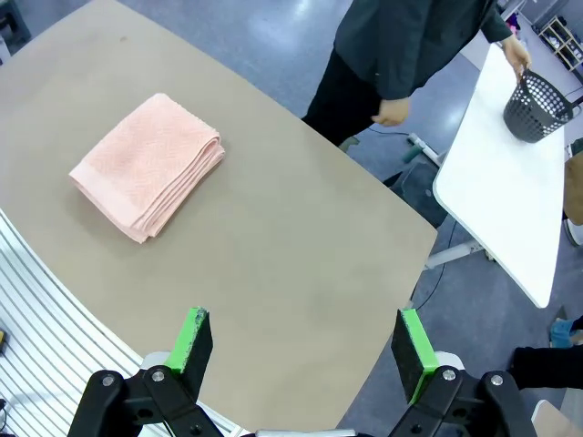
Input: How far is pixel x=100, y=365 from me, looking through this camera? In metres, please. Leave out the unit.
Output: 0.474
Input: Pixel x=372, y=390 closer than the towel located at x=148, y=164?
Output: No
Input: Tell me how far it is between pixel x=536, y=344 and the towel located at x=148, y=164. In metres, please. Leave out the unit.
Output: 2.638
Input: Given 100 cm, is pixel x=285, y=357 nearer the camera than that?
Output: Yes
